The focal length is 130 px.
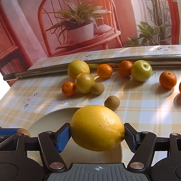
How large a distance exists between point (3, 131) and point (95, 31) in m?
0.648

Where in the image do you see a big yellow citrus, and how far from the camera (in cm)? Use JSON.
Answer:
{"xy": [96, 128], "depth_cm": 11.6}

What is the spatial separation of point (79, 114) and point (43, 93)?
0.927ft

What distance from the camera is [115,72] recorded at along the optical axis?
1.139 ft

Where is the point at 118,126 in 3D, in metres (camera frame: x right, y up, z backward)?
(0.025, -0.032, -0.121)

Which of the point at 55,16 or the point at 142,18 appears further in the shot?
the point at 142,18

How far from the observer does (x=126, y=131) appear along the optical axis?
119 mm

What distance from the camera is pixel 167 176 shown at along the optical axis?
0.043 m

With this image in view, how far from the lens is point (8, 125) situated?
1.041 ft

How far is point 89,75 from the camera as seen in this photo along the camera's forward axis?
30.3 centimetres

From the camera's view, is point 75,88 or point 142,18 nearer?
point 75,88

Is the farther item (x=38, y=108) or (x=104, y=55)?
(x=104, y=55)

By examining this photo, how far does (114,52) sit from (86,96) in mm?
218

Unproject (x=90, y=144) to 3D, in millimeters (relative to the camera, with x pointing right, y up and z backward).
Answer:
(0, -49, -116)

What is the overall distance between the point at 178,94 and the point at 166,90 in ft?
0.089

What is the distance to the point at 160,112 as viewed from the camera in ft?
0.698

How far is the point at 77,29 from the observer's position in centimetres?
65.9

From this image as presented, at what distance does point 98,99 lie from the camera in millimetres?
289
